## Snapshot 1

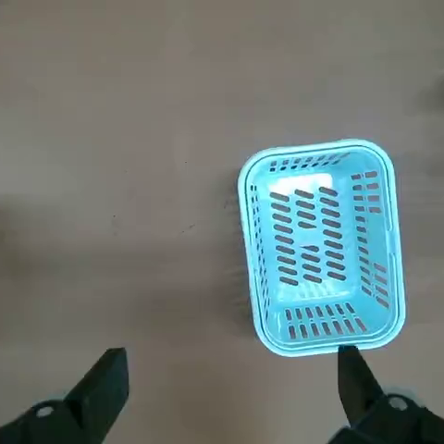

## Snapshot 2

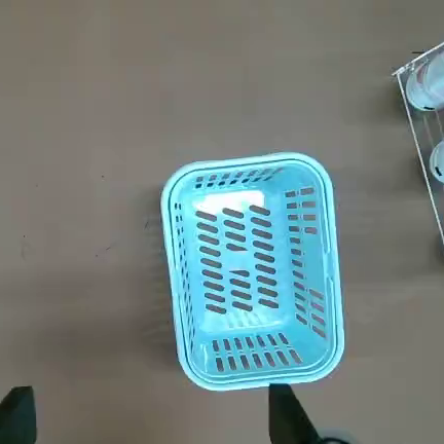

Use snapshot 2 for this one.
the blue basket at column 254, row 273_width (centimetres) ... 19.8
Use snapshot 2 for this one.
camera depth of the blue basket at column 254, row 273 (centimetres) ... 61.6
